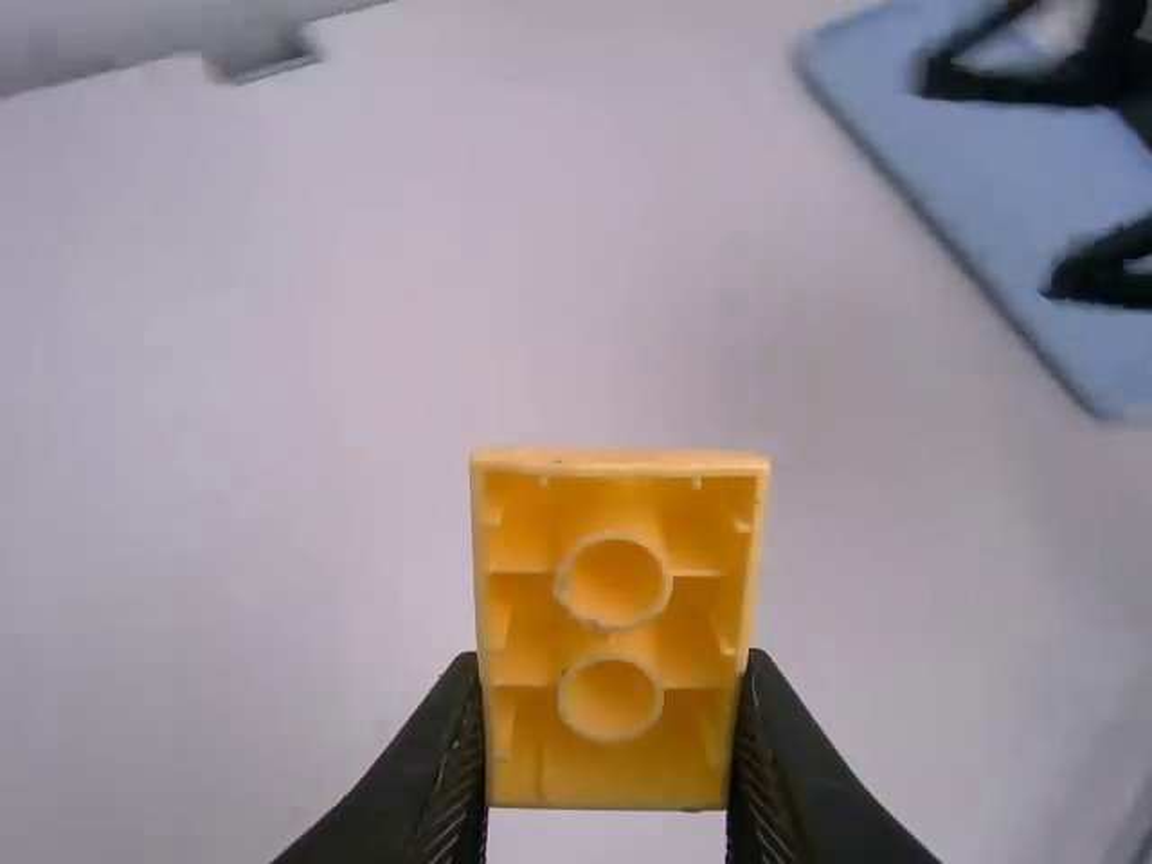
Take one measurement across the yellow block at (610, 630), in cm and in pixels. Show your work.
Real size ≈ 3.2 cm
Endpoints: (477, 629), (751, 632)
Size in the image = √((751 − 477)² + (632 − 629)²) = 274 px
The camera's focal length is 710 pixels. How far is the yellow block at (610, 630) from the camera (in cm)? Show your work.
Depth = focal length × real size ÷ size in the image = 710 × 3.2 ÷ 274 = 8.3 cm
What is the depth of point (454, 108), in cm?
44.1
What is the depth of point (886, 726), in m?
0.376
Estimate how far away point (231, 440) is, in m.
0.333
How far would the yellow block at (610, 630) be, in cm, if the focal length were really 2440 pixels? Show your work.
Depth = focal length × real size ÷ size in the image = 2440 × 3.2 ÷ 274 = 28.5 cm
